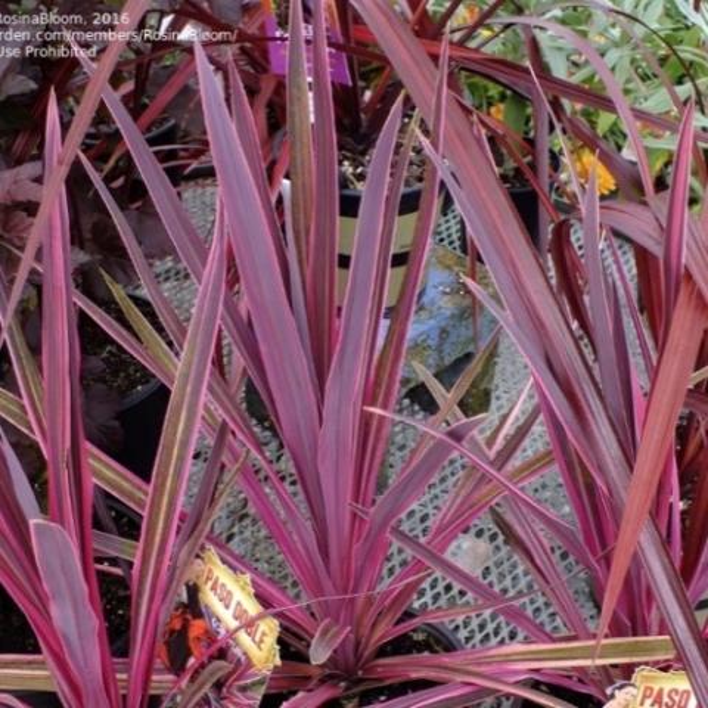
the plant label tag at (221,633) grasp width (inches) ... 2.7
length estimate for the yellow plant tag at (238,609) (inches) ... 3.0
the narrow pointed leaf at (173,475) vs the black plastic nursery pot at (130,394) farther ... black plastic nursery pot
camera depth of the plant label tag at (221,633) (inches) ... 35.8
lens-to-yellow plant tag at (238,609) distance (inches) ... 35.3
